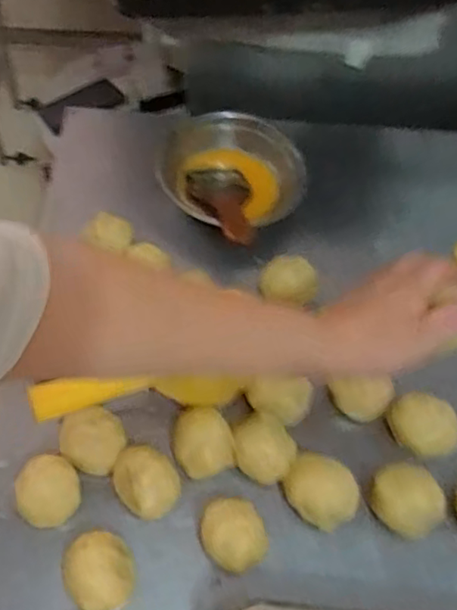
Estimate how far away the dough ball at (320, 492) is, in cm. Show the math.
Edge pixels: (287, 472), (356, 512)
Physical size ≈ 6.8 cm
Size in the image = sqrt((356 - 287)^2 + (512 - 472)^2) = 80 px
Focal length ≈ 600 px
Distance = focal length * physical size / size in the image = 600 * 6.8 / 80 = 51.0 cm
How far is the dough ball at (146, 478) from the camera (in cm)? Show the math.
Edge pixels: (145, 445), (145, 521)
Physical size ≈ 6.5 cm
Size in the image = 521 - 445 = 76 px
Distance = focal length * physical size / size in the image = 600 * 6.5 / 76 = 51.3 cm
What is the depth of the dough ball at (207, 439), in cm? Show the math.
Edge pixels: (202, 408), (202, 480)
Physical size ≈ 6.3 cm
Size in the image = 480 - 408 = 72 px
Distance = focal length * physical size / size in the image = 600 * 6.3 / 72 = 52.5 cm
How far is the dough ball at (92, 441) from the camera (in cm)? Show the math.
Edge pixels: (97, 406), (97, 477)
Physical size ≈ 6.2 cm
Size in the image = 477 - 406 = 71 px
Distance = focal length * physical size / size in the image = 600 * 6.2 / 71 = 52.4 cm
